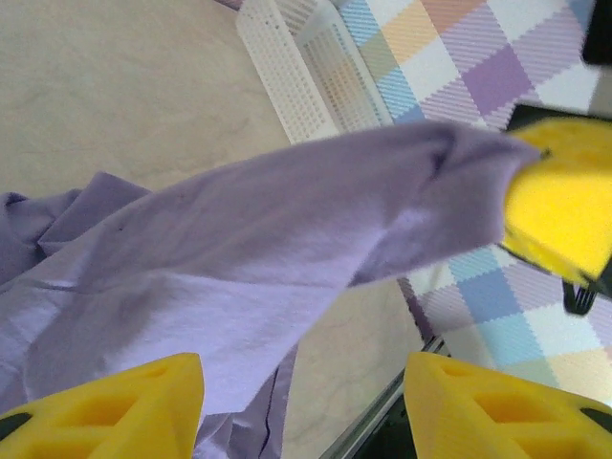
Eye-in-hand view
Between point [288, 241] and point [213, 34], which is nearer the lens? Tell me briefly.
Comparing point [213, 34] and point [288, 241], the smaller distance from the camera belongs to point [288, 241].
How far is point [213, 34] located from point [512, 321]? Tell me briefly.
The straight-line distance between point [213, 34] and point [512, 321] is 725 mm.
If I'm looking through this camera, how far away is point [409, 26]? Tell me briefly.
From the viewpoint of this photo, point [409, 26] is 720 mm away.
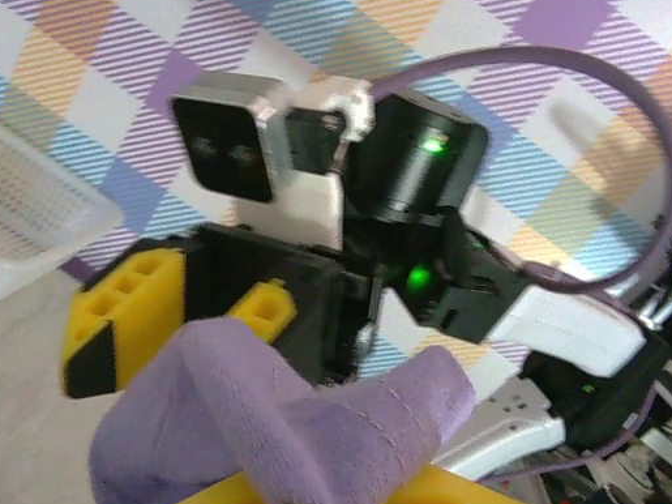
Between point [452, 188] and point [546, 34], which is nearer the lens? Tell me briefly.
Comparing point [546, 34] and point [452, 188], the smaller distance from the camera belongs to point [452, 188].
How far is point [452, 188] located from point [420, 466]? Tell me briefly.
The straight-line distance between point [452, 188] and point [420, 466] is 225 mm.
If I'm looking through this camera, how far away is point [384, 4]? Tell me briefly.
From the viewpoint of this photo, point [384, 4] is 650 mm away.
